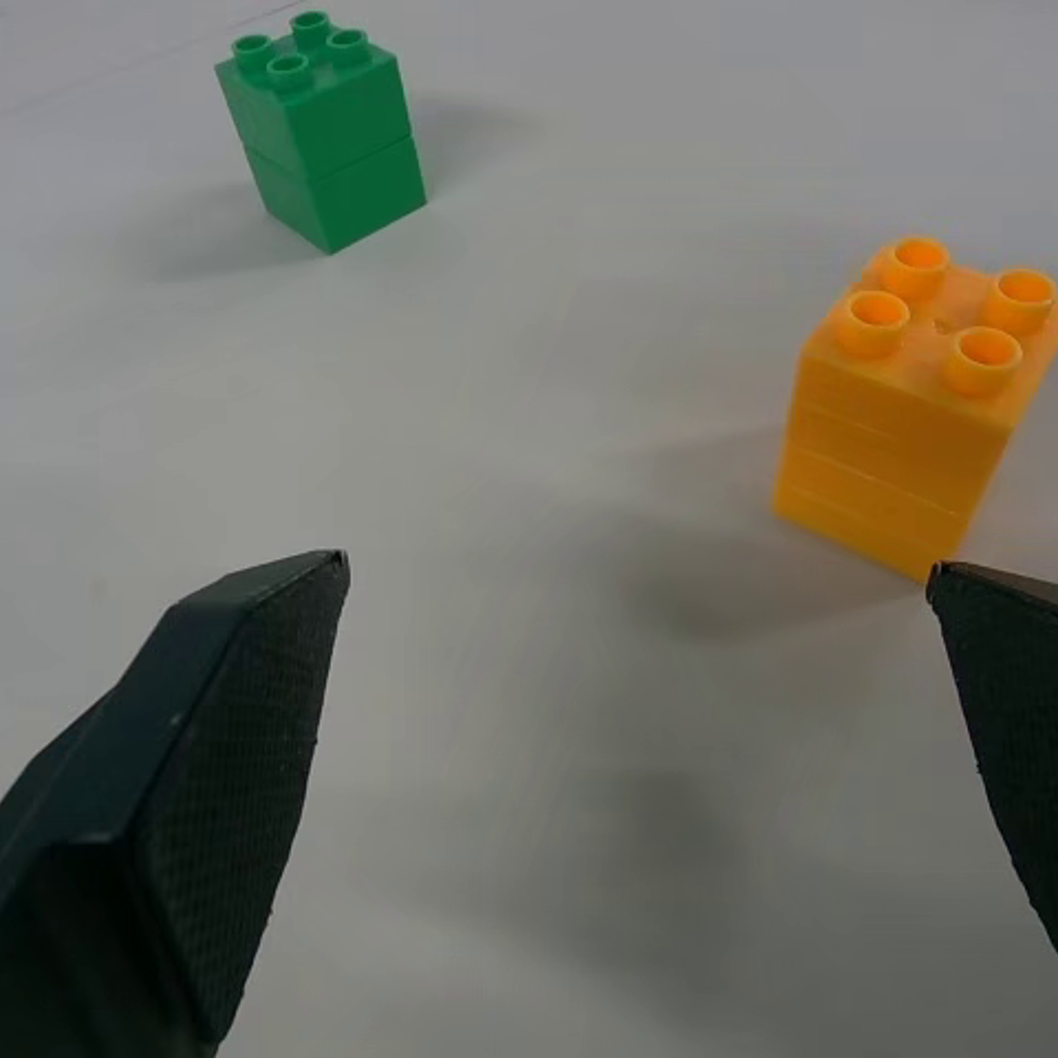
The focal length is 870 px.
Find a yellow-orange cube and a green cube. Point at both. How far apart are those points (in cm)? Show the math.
Yellow-orange cube: at (924, 402), depth ≈ 13.4 cm
Green cube: at (322, 135), depth ≈ 21.3 cm
Offset across the image ≈ 14.0 cm
Depth offset = 21.3 - 13.4 = 7.9 cm
Total distance = √(offset across the image² + depth offset²) = √(14.0² + 7.9²) = 16.1 cm
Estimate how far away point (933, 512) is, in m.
0.144
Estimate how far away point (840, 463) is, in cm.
14.9
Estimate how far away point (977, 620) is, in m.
0.092
